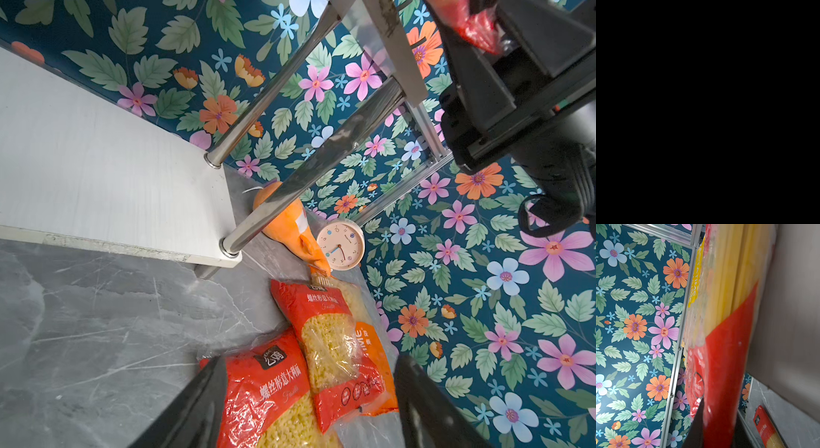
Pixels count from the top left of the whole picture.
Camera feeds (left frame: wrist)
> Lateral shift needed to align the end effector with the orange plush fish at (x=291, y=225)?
Estimate: 4 centimetres left.
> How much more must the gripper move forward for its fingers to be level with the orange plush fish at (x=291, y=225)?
37 centimetres along the approach axis.
